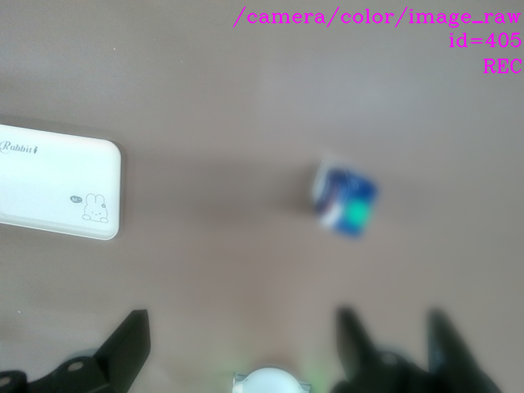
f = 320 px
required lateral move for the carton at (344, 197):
right
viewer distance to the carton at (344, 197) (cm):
43.7
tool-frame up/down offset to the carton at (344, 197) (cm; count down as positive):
-2.8
